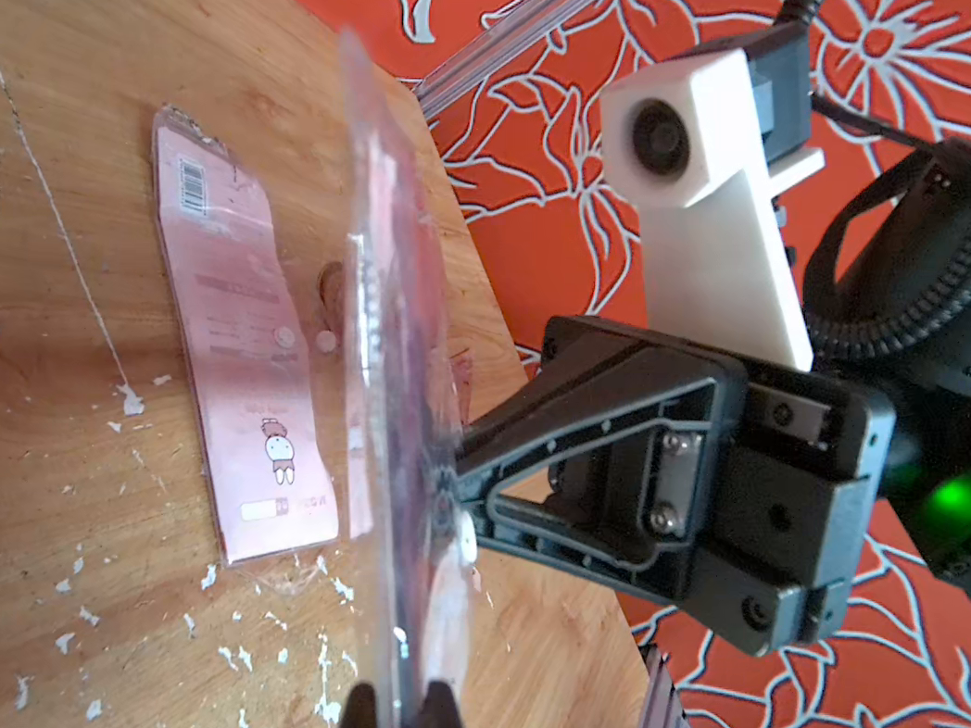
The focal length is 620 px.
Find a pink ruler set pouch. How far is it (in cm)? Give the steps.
Location: (235, 308)
Endpoints: (204, 135), (285, 550)
Size in pixels = sqrt((285 - 204)**2 + (550 - 135)**2) = 423 px
Real size ~ 22.2 cm
Depth = focal length * real size / size in pixels = 620 * 22.2 / 423 = 32.5 cm
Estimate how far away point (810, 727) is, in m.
0.680
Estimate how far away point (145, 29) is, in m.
0.379
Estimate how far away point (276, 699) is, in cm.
26.7
